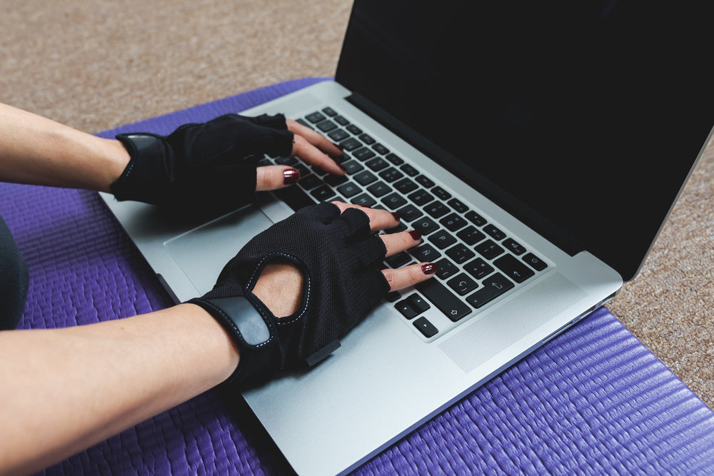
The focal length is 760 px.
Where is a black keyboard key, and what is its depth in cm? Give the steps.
Position in the image: (443, 299)
Edge pixels: (419, 282), (466, 315)
Apparent size = sqrt((466 - 419)**2 + (315 - 282)**2) = 57 px
True size ~ 4.0 cm
Distance = focal length * true size / apparent size = 760 * 4.0 / 57 = 53.3 cm
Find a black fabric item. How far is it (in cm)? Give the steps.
Position in the image: (325, 286)
Edge pixels: (226, 385), (368, 218)
Apparent size = sqrt((368 - 226)**2 + (385 - 218)**2) = 219 px
True size ~ 14.5 cm
Distance = focal length * true size / apparent size = 760 * 14.5 / 219 = 50.3 cm
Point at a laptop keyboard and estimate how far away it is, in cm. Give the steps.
Position in the image: (425, 212)
Edge pixels: (299, 120), (505, 293)
Apparent size = sqrt((505 - 299)**2 + (293 - 120)**2) = 269 px
True size ~ 20.4 cm
Distance = focal length * true size / apparent size = 760 * 20.4 / 269 = 57.6 cm
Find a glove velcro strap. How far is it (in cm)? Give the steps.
Position in the image: (242, 333)
Edge pixels: (224, 297), (260, 372)
Apparent size = sqrt((260 - 224)**2 + (372 - 297)**2) = 83 px
True size ~ 5.1 cm
Distance = focal length * true size / apparent size = 760 * 5.1 / 83 = 46.7 cm
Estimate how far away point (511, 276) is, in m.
0.54
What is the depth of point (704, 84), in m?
0.48
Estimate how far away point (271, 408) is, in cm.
46.9
